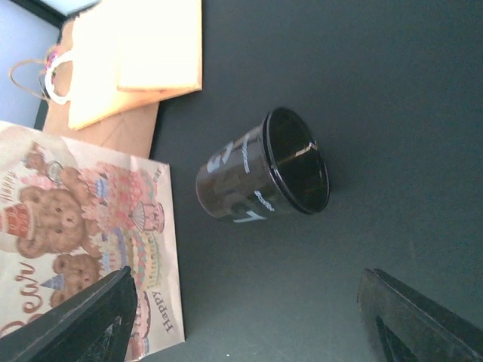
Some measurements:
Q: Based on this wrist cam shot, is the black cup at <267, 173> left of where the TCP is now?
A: No
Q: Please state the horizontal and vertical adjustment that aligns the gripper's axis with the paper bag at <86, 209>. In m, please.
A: Aligning the claw with the paper bag at <86, 209> in the tool frame takes 0.146 m to the left and 0.070 m down.
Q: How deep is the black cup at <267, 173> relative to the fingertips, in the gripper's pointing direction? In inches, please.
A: That'd be 4.8 in.
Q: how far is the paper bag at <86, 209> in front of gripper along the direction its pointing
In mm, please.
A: 159 mm.
